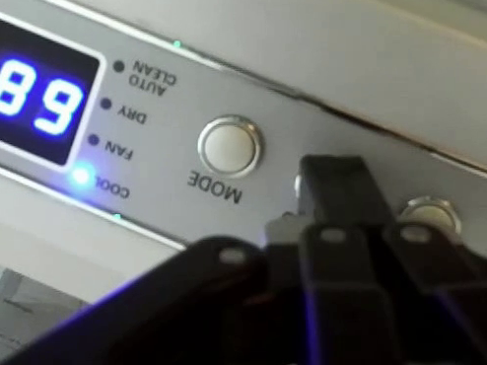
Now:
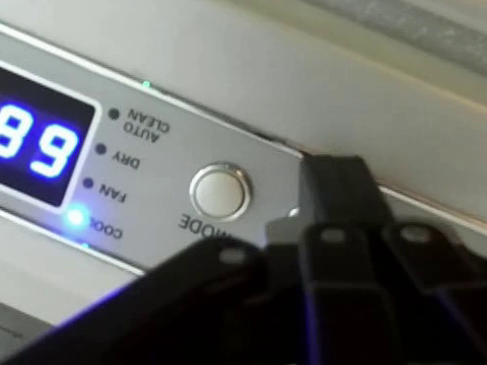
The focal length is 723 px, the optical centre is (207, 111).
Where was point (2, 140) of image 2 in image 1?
[5, 97]
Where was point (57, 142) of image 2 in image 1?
[61, 98]
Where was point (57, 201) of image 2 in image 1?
[62, 160]
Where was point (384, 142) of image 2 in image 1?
[405, 95]
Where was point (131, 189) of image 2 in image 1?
[138, 146]
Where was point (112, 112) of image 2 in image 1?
[117, 65]
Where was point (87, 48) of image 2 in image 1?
out of view
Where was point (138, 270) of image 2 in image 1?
[147, 232]
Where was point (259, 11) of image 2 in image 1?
out of view
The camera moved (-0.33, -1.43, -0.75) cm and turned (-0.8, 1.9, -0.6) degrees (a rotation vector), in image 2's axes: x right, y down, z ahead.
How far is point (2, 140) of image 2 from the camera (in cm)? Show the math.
Same point in image 1: (5, 97)
Lens distortion: small
Without the rotation = (5, 97) rotated by (0.8, -1.9, 0.6) degrees = (-21, 84)
Parallax in y = 84 - 140 = -56 px
Pixels from centre = 84 - 111 = -27 px
Depth = (focal length * move down - pixels from centre * move ahead) / parallax = (723 * (-1.43) - (-27) * (-0.75)) / (-56) = (-1033.89 - 20.25) / (-56) = -1054.14 / (-56) = 18.8 cm
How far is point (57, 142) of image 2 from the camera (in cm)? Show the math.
Same point in image 1: (61, 98)
Lens distortion: small
Without the rotation = (61, 98) rotated by (0.8, -1.9, 0.6) degrees = (36, 86)
Parallax in y = 86 - 142 = -56 px
Pixels from centre = 86 - 111 = -25 px
Depth = (focal length * move down - pixels from centre * move ahead) / parallax = (723 * (-1.43) - (-25) * (-0.75)) / (-56) = (-1033.89 - 18.75) / (-56) = -1052.64 / (-56) = 18.8 cm
